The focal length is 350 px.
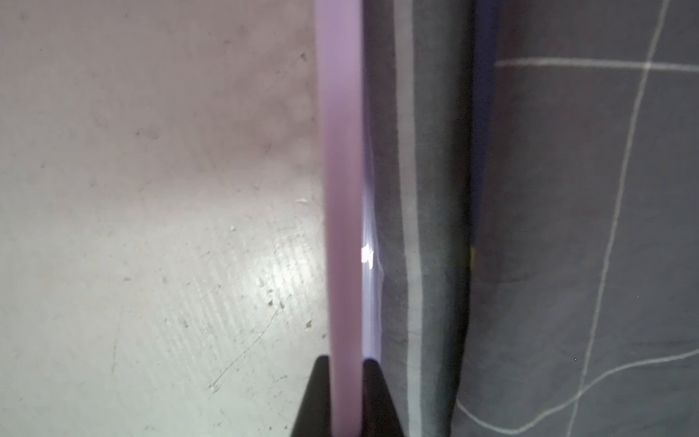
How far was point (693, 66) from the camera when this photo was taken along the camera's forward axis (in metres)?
0.081

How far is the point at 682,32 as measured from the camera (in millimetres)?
78

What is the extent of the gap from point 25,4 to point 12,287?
0.100m

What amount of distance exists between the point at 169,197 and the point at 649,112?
15.1 cm

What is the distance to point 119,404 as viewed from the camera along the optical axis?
16.5 centimetres

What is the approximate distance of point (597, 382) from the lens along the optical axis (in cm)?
12.4

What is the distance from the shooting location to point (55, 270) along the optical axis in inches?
5.39

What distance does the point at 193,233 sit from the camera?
0.138 metres

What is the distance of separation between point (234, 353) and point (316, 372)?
8.8cm

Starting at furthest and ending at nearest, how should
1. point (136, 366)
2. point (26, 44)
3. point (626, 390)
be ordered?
point (136, 366) → point (626, 390) → point (26, 44)

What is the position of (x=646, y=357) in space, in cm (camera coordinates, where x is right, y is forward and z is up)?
(9.9, 12.1, -4.3)

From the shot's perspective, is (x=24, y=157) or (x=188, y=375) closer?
(x=24, y=157)

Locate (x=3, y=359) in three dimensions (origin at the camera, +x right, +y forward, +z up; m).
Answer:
(-0.145, 0.150, -0.055)

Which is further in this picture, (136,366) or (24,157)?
(136,366)

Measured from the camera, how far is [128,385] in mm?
162

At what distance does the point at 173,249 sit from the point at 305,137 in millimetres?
68

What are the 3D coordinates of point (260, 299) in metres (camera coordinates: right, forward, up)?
(-0.038, 0.153, -0.032)

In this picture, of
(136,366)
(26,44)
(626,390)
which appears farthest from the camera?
(136,366)

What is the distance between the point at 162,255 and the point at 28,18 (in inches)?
3.38

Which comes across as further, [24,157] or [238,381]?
[238,381]

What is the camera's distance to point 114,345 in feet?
0.502

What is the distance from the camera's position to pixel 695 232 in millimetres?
102
